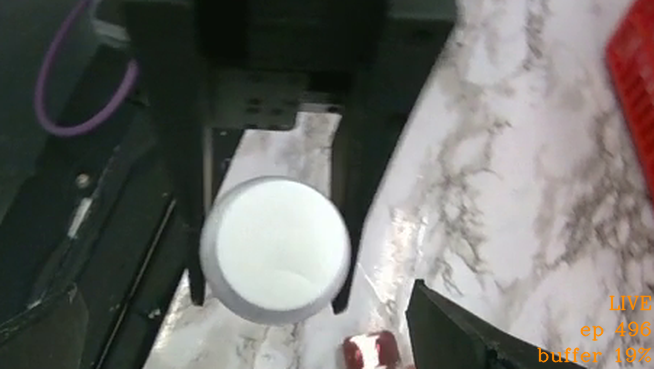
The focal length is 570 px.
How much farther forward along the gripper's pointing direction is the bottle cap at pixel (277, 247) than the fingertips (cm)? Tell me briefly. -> Looks like 2 centimetres.
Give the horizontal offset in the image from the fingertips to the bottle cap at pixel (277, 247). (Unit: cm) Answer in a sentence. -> It comes to 1 centimetre right.
